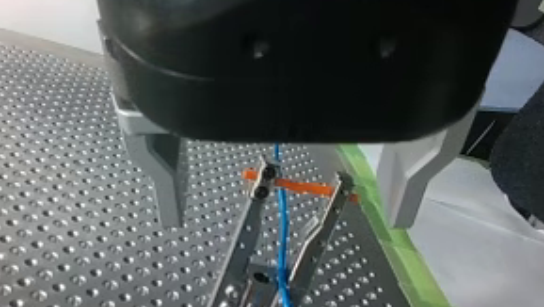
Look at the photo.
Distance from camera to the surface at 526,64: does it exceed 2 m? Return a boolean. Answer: False
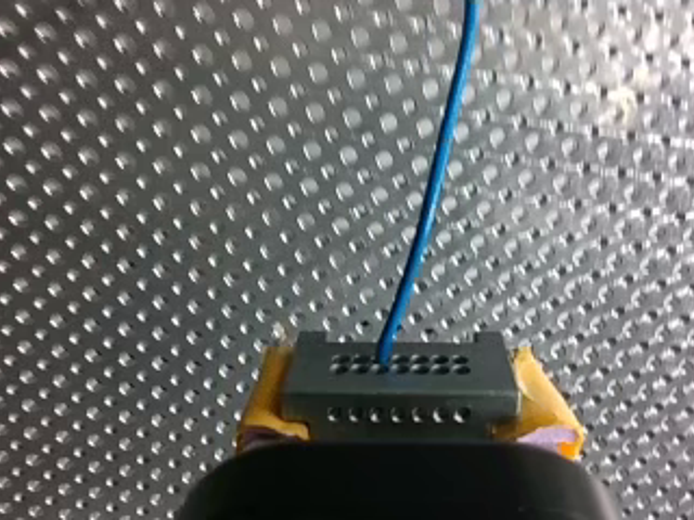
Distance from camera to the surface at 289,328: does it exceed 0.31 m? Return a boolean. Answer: True
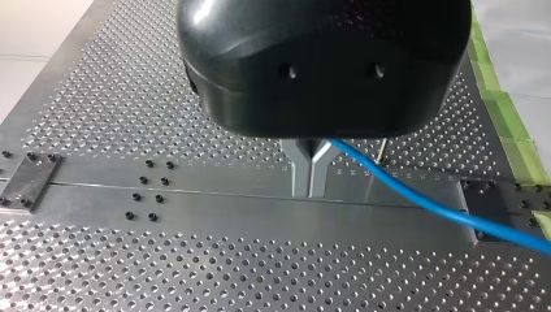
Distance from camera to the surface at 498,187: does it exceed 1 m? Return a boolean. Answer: False
